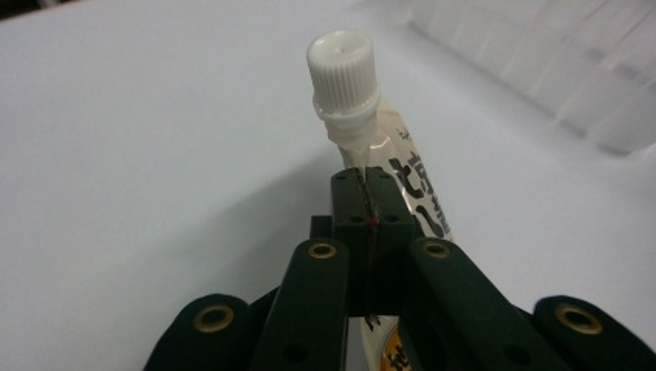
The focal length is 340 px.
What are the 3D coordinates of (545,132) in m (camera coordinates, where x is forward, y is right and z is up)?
(0.249, 0.162, 0.040)

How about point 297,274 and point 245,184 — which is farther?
point 245,184

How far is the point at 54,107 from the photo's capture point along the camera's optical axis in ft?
0.73

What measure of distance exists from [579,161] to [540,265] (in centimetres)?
9.6

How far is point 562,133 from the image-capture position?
24.9 cm

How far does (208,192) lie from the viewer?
0.20 m

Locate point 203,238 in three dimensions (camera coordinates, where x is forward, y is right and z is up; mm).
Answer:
(180, -67, -29)

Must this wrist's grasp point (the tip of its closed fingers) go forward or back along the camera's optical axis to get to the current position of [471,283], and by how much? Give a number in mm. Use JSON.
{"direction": "back", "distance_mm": 53}

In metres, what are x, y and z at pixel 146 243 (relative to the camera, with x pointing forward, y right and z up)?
(0.176, -0.096, -0.030)

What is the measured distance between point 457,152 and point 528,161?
50 mm

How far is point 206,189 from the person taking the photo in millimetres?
198

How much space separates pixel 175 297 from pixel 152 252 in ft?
0.09

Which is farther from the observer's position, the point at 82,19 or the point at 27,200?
the point at 82,19

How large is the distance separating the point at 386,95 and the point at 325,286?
8.60 inches

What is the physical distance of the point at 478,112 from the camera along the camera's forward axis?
0.25 meters

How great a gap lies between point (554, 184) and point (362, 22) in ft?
0.69

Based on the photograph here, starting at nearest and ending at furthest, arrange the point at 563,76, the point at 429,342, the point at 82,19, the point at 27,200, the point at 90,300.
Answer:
the point at 429,342 < the point at 90,300 < the point at 27,200 < the point at 563,76 < the point at 82,19

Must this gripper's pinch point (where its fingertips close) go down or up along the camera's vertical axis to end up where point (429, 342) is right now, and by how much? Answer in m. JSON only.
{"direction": "down", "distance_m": 0.022}

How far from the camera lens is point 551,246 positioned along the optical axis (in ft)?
0.64

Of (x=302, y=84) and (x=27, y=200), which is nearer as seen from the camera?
(x=27, y=200)

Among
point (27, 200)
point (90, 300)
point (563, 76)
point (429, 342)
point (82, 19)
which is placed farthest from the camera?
point (82, 19)

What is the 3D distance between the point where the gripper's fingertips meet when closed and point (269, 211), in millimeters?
91

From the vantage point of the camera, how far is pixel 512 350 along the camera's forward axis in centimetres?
4.6

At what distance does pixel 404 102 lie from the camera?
253 mm

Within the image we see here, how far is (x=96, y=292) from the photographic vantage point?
16.1 centimetres

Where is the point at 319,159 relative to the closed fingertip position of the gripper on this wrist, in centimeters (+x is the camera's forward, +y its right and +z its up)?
(10.3, -1.5, 2.4)
